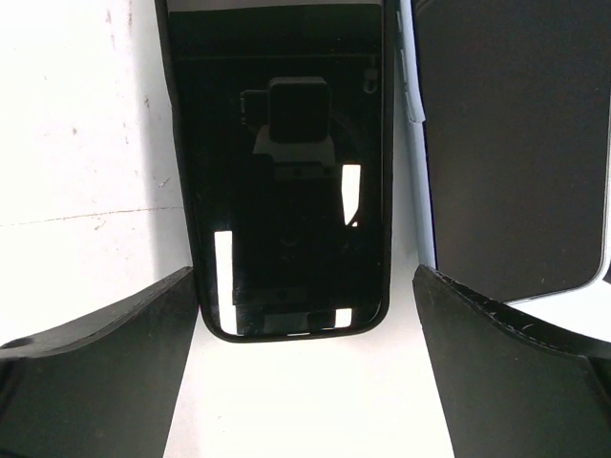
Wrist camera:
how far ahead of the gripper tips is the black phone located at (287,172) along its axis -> That'd be 0.8 in.
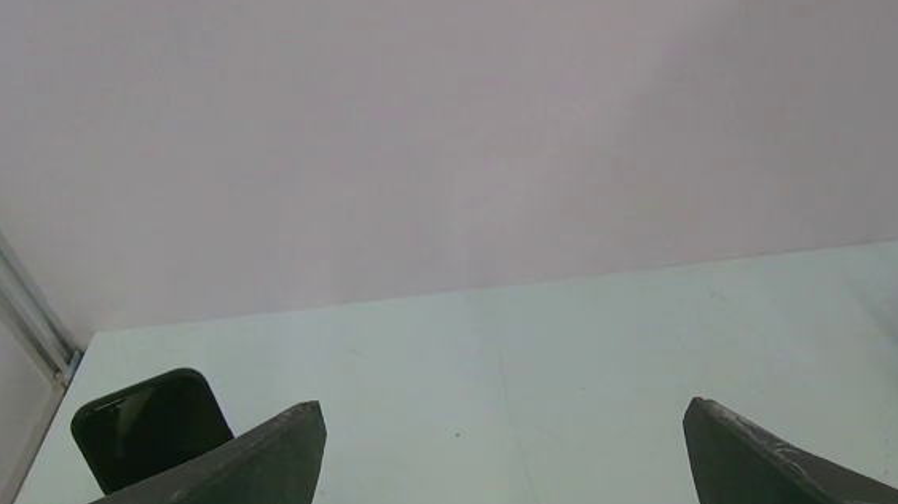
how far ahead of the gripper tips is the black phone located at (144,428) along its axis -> That'd be 4.2 in.
